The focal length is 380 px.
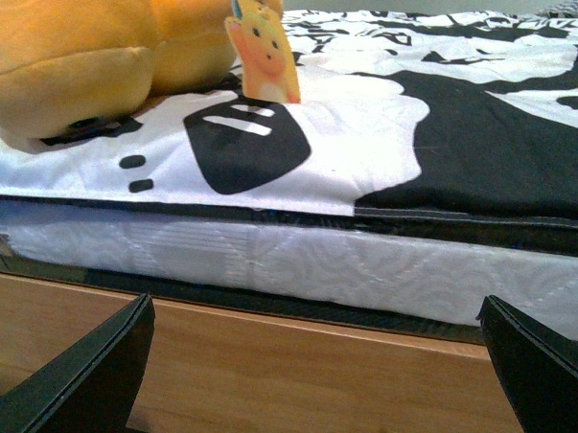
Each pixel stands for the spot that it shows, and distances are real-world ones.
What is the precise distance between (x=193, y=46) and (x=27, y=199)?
0.147 metres

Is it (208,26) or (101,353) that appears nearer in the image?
(101,353)

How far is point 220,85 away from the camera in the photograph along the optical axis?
0.308 meters

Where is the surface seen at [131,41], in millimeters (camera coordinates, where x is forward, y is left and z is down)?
(224, 92, -103)

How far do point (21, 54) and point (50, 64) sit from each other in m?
0.013

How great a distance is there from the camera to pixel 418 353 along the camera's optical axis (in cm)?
22.2

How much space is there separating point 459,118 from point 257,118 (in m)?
0.126

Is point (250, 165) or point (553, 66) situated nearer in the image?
point (250, 165)

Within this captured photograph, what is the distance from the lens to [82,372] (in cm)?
6.9

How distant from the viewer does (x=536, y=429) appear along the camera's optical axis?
80 millimetres

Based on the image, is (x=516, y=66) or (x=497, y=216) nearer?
(x=497, y=216)

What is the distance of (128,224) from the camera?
0.764 ft

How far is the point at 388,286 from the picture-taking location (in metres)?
0.216

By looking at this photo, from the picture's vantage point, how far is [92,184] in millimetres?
223

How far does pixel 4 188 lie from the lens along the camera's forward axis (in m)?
0.232

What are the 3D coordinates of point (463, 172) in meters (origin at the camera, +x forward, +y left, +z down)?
(0.198, -0.090, -0.023)

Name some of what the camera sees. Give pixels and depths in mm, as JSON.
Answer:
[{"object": "mattress", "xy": [360, 263], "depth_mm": 212}, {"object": "toy", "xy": [83, 43], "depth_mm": 201}]

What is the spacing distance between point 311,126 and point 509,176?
11.0 cm
